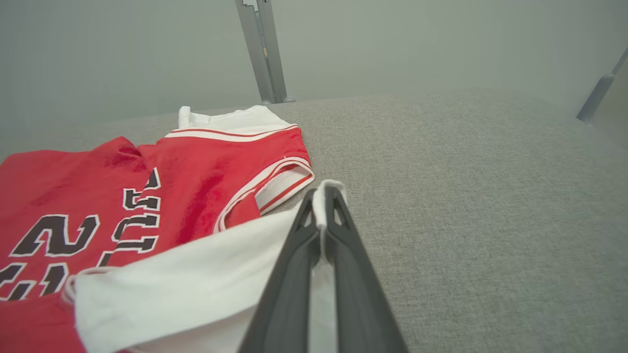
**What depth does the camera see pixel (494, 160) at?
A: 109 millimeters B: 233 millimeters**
B

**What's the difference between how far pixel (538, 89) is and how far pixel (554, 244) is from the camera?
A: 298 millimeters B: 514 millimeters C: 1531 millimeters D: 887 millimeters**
B

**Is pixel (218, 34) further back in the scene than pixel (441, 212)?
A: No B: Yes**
B

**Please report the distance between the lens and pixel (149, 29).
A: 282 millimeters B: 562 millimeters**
B

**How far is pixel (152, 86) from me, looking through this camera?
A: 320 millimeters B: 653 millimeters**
B

